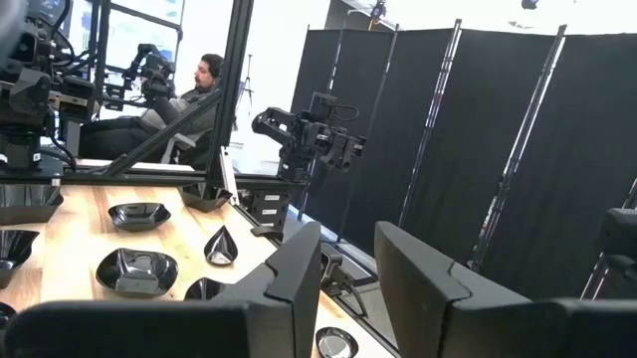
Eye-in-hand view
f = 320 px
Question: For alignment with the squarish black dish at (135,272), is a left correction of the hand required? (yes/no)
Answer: Yes

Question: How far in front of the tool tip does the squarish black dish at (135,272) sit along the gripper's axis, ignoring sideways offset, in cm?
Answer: 22.3 cm

